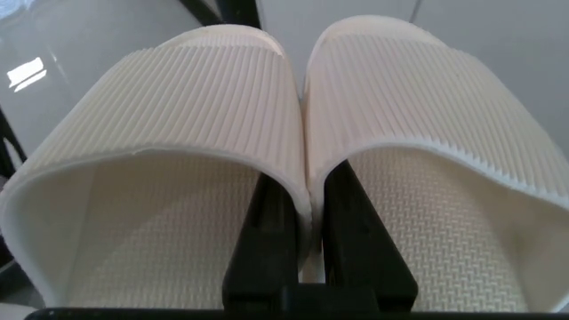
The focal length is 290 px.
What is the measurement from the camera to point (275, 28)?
43.1 centimetres

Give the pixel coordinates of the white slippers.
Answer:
(204, 98)
